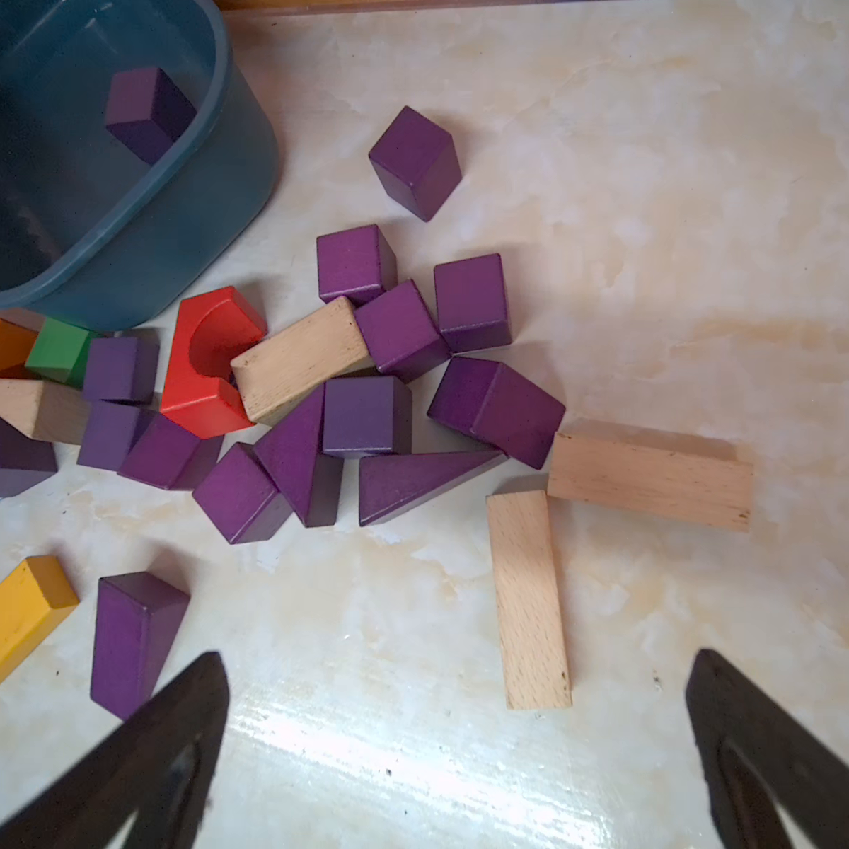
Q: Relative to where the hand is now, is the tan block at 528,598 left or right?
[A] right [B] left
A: [A] right
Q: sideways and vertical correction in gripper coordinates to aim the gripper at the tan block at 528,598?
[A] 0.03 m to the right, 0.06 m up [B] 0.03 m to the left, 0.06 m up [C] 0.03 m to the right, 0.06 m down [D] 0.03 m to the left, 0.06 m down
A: [C] 0.03 m to the right, 0.06 m down
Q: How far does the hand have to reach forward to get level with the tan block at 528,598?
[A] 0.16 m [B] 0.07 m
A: [B] 0.07 m
